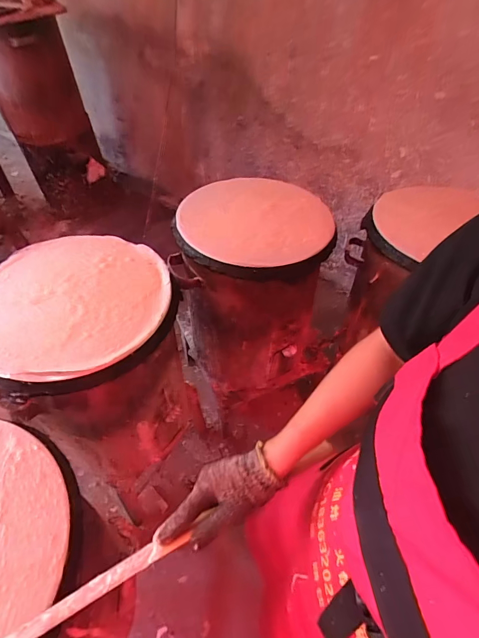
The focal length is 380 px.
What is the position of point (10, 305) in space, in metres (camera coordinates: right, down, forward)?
(-0.434, -0.025, 0.723)

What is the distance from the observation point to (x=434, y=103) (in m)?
1.34

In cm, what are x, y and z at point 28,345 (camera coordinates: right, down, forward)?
(-36.4, 4.6, 66.1)

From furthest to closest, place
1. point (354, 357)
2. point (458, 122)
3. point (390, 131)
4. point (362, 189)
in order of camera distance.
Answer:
point (362, 189) > point (390, 131) > point (458, 122) > point (354, 357)

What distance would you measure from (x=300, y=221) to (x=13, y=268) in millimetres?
639

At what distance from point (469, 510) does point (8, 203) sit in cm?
256.2

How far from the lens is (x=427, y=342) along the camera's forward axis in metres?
0.38

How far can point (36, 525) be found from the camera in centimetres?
47.9

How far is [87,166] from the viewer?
2.05m

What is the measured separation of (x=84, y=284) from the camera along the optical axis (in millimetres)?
765

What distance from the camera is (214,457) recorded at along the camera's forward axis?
133.8 cm

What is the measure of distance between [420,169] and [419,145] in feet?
0.27

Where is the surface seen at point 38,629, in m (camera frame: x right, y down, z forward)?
(-0.207, 0.320, 0.393)

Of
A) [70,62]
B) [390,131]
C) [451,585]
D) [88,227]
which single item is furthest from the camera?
[88,227]

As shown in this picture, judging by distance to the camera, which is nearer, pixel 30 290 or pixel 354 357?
pixel 354 357

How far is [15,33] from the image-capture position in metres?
1.67

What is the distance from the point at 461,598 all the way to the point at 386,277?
83.3 cm

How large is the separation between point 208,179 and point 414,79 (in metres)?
1.18

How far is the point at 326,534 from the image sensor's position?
0.41 metres

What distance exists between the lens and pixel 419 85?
1.33 meters

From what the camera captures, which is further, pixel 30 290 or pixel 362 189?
pixel 362 189

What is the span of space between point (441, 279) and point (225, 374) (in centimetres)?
89.1

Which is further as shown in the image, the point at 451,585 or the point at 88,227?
the point at 88,227
